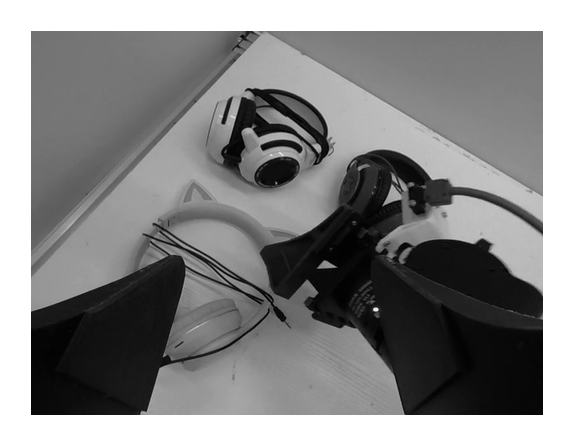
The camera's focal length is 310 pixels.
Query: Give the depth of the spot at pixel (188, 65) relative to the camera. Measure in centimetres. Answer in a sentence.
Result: The depth is 52.1 centimeters.
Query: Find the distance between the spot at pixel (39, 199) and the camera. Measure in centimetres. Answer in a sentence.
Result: That's 37.1 centimeters.
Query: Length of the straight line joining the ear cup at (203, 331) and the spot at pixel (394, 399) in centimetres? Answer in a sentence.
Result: I'd say 27.4 centimeters.
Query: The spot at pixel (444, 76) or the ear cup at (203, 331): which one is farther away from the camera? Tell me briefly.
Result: The spot at pixel (444, 76), I'd say.
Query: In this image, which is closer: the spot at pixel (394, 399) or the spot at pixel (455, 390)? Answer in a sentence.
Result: Pretty sure it's the spot at pixel (455, 390).
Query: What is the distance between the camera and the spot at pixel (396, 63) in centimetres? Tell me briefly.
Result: Close to 57.5 centimeters.
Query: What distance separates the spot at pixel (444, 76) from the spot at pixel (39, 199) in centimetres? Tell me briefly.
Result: approx 65.3 centimeters
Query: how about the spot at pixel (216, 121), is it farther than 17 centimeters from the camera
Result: yes
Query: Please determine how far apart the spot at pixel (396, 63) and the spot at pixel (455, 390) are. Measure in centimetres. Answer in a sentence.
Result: They're about 62.6 centimeters apart.
